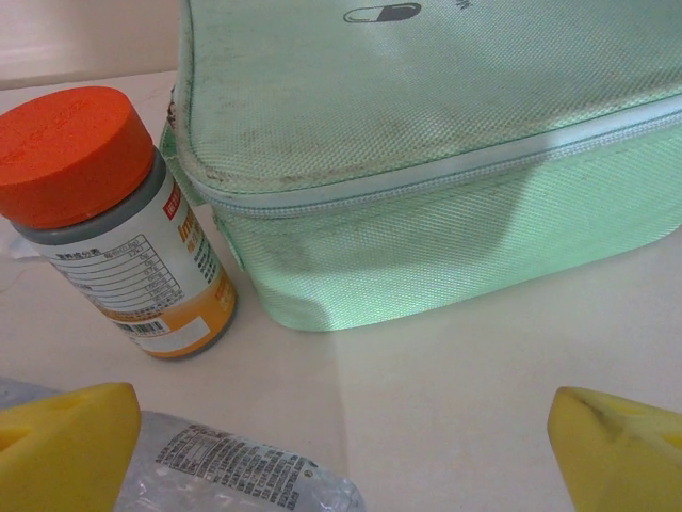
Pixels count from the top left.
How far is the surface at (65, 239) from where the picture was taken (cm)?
12.8 cm
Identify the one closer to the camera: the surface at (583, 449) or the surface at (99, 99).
the surface at (583, 449)
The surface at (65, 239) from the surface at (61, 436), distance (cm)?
7.8 cm
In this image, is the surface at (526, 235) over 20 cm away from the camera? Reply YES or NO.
NO
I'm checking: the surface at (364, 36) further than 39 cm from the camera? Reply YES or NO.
NO
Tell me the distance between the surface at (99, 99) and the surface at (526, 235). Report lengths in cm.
15.8 cm
